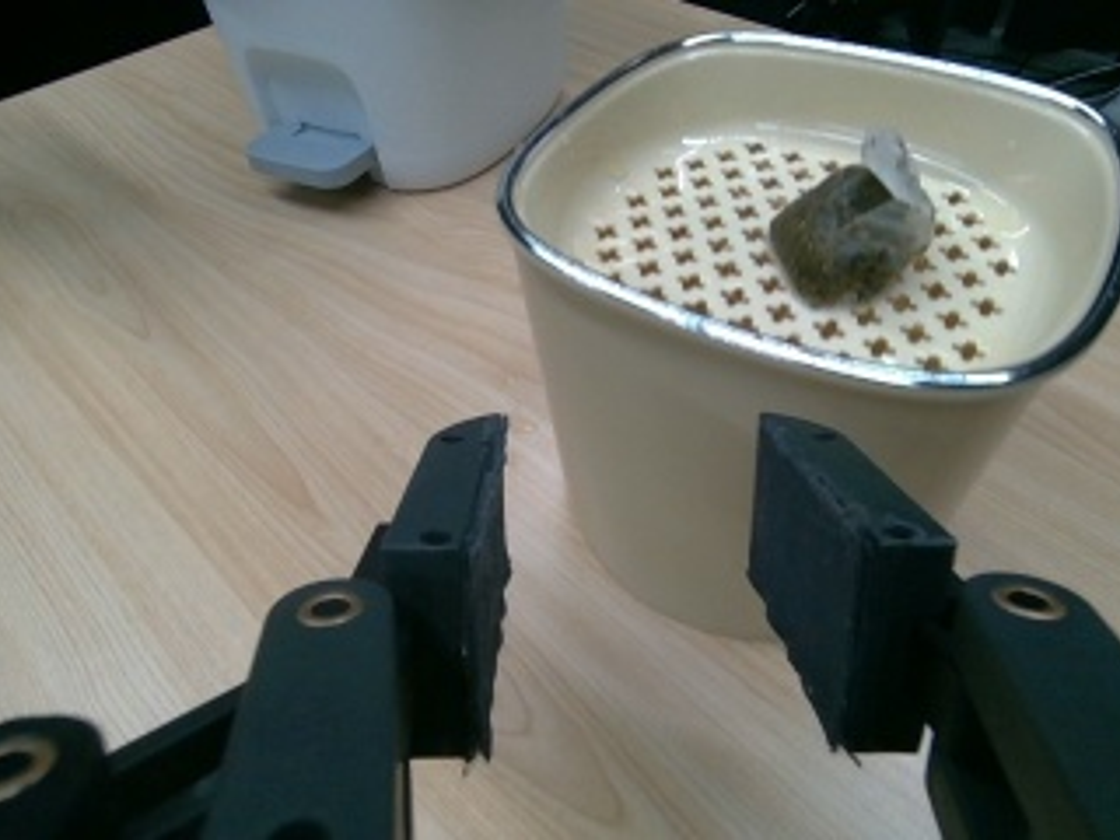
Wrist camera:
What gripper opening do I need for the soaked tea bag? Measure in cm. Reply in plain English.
The real-world width of the soaked tea bag is close to 3.1 cm.

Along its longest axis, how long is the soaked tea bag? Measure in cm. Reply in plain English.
Taking its longest dimension, the soaked tea bag measures about 4.3 cm.

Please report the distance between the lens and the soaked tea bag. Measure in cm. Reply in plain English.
The camera is separated from the soaked tea bag by 19.5 cm.

